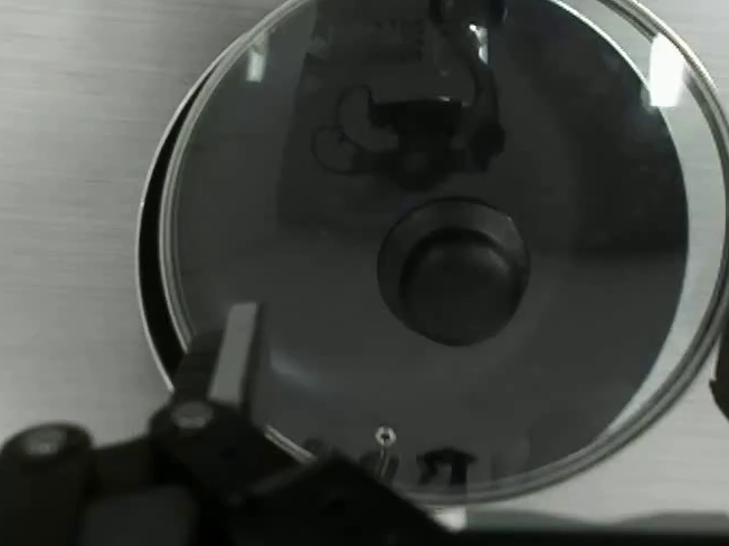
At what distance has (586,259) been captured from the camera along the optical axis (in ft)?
1.24

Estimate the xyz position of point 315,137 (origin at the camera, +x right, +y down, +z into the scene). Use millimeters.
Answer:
(-21, -59, 355)

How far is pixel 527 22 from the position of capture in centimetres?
33.6

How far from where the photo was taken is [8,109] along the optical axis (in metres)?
0.43

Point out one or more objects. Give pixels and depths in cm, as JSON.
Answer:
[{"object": "black knob", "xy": [463, 286], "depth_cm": 31.9}, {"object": "lid", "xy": [580, 219], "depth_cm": 37.0}]

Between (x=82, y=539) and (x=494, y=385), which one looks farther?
(x=494, y=385)

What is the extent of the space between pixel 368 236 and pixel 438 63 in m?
0.08

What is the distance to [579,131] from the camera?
0.35m

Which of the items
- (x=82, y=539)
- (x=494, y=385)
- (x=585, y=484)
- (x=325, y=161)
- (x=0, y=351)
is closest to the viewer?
(x=82, y=539)

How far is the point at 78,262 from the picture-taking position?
0.46 metres

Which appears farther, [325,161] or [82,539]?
[325,161]

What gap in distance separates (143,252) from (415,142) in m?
0.13

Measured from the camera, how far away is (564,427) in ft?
1.34

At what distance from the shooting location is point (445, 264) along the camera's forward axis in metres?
0.32

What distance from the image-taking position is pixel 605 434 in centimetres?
40.3

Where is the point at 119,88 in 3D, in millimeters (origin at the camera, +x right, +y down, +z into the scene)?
(-131, -99, 430)

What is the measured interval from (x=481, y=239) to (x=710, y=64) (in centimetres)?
23.9

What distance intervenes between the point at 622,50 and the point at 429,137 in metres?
0.09
